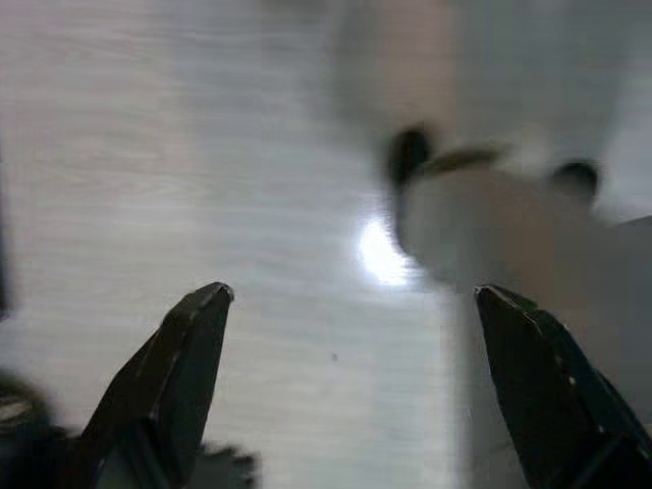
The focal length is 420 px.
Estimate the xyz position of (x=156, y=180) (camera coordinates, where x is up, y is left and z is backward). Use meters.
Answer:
(0.093, 0.258, -0.616)

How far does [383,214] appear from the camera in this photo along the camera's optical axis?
0.61 meters

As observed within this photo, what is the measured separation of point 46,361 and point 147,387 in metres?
0.91

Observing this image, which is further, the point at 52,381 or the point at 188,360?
the point at 52,381

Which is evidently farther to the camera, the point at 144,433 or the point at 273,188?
the point at 273,188

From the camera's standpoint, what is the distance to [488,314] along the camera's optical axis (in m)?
0.11

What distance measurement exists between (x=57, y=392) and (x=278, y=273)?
0.54 m

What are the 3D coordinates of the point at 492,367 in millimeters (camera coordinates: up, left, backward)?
(-32, -42, -107)

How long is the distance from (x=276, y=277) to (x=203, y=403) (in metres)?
0.55

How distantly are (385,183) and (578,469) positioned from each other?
529 mm

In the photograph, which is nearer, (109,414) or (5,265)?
(109,414)

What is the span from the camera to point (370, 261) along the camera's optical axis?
2.076ft

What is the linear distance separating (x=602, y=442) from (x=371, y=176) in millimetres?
538

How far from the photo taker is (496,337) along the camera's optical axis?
0.339 ft

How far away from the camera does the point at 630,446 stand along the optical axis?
0.07 m

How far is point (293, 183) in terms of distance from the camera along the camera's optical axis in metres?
0.60

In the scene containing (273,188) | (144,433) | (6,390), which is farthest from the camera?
(6,390)

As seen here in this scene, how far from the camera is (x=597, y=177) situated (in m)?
0.59

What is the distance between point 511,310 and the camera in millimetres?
92

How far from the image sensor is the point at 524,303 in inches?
3.72

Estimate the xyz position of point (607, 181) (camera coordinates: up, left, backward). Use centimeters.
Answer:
(8.8, -39.8, -59.0)

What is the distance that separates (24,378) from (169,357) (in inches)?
37.28

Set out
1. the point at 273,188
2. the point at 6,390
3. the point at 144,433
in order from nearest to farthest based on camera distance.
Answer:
the point at 144,433 < the point at 273,188 < the point at 6,390
